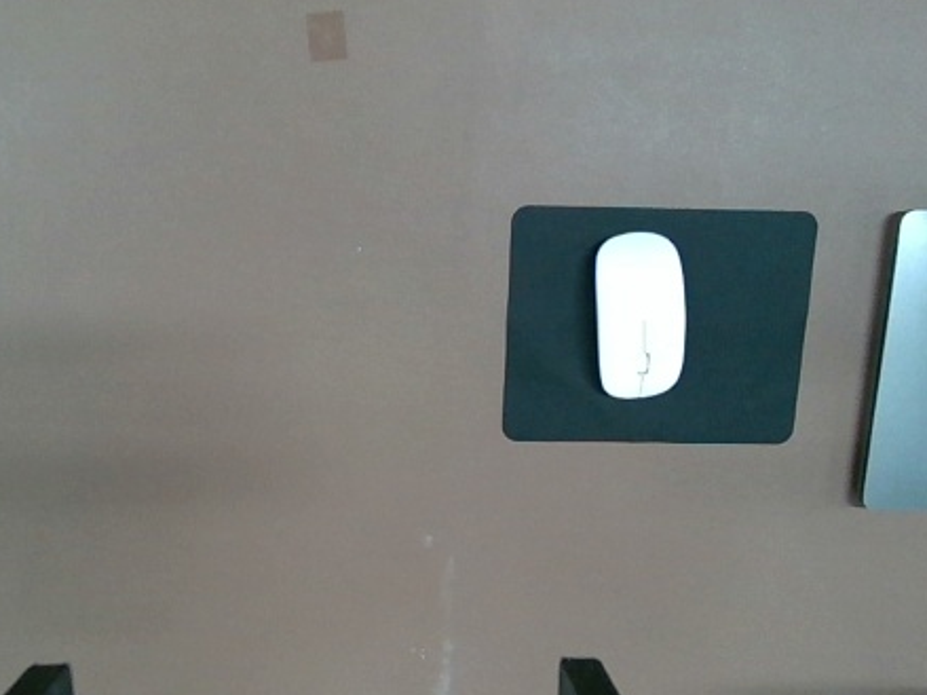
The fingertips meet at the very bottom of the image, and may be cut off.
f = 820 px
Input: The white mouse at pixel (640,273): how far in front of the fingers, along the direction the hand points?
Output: 15.1 inches.
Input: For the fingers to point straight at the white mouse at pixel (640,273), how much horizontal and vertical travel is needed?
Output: Adjust 7.3 inches to the right and 3.5 inches up.
